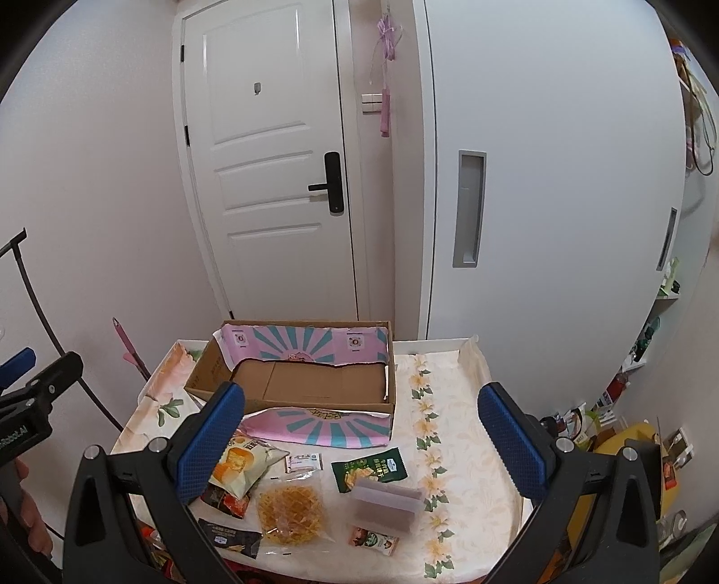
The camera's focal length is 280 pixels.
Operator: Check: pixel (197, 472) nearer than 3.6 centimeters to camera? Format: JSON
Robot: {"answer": false}
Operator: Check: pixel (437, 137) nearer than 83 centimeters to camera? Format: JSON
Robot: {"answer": true}
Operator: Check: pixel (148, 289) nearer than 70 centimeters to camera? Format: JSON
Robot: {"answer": false}
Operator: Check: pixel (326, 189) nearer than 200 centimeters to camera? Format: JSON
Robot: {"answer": true}
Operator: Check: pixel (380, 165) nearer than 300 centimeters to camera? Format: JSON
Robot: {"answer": true}
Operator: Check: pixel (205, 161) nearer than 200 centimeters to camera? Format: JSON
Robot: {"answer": true}
